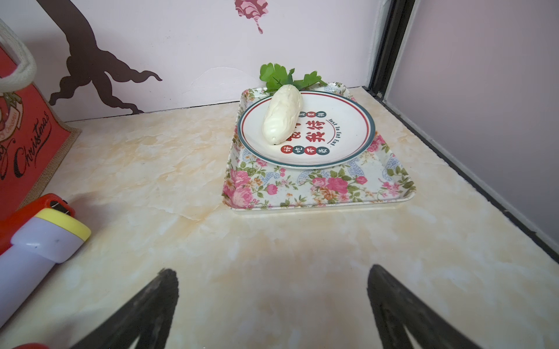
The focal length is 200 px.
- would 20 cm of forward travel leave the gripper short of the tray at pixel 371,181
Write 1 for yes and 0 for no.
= 0
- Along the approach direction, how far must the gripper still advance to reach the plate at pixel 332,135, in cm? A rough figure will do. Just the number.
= 23
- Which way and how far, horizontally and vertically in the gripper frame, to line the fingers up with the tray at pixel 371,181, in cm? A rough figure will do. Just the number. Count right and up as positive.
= [12, -3]
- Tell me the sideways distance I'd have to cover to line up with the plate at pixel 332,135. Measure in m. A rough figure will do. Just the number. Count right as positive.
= 0.09
